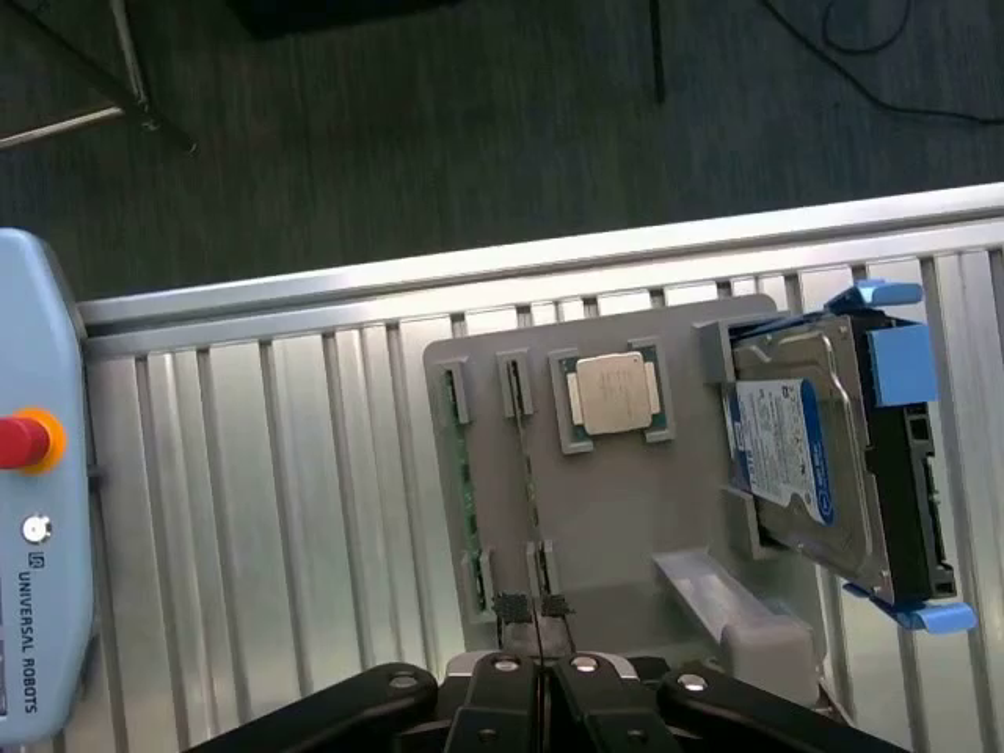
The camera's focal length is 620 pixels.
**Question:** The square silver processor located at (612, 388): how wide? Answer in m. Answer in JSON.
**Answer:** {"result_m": 0.049}

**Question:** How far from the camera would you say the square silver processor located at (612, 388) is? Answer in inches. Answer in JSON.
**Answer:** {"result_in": 13.7}

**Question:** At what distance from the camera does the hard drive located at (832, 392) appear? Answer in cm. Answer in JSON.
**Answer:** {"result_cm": 22.7}

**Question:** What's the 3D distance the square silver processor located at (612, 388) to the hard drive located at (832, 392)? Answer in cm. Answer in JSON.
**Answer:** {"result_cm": 13.4}

